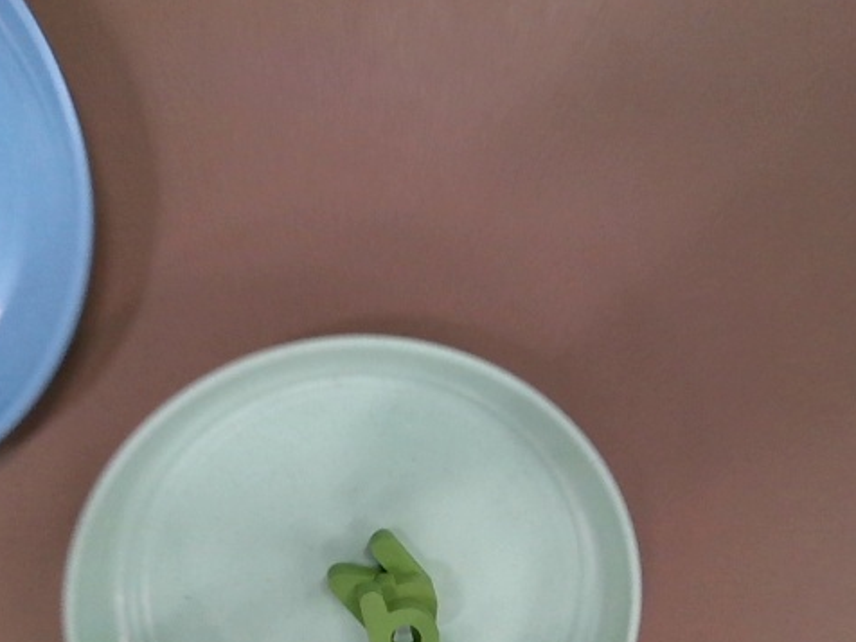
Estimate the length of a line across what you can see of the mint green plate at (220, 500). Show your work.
Actual size ≈ 19.4 cm
Opposite edges: (63, 588), (641, 588)
Size in the image = 641 - 63 = 578 px
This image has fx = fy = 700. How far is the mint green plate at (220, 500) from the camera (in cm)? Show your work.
Depth = focal length * actual size / size in the image = 700 * 19.4 / 578 = 23.5 cm
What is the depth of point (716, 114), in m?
0.240
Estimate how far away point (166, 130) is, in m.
0.227
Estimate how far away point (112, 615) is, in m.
0.240
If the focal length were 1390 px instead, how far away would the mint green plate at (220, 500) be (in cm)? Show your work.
Depth = focal length * actual size / size in the image = 1390 * 19.4 / 578 = 46.7 cm
